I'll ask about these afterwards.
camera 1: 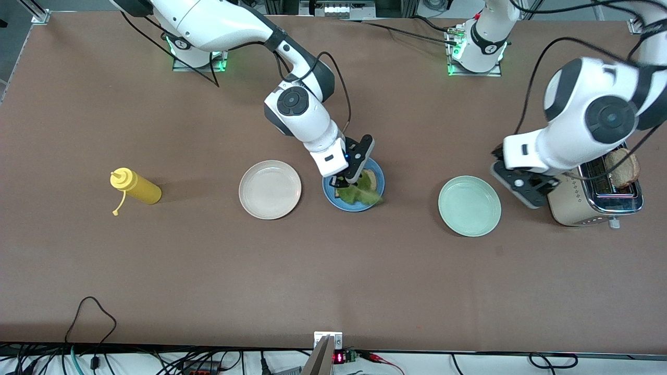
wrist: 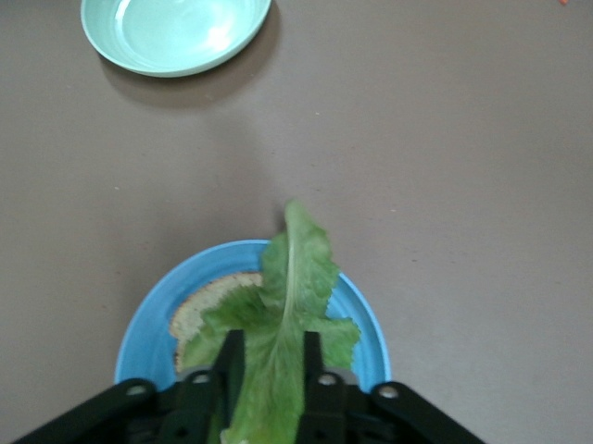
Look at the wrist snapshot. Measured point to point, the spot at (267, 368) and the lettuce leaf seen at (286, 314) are 1.5 inches apart.
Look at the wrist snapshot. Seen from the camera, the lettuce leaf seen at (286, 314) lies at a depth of 10.0 inches.
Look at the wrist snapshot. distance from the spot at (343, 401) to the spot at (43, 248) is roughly 12.6 inches
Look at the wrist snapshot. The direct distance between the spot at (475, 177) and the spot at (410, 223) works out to 2.9 inches.
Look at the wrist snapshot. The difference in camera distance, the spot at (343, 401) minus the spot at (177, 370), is -6.1 inches.
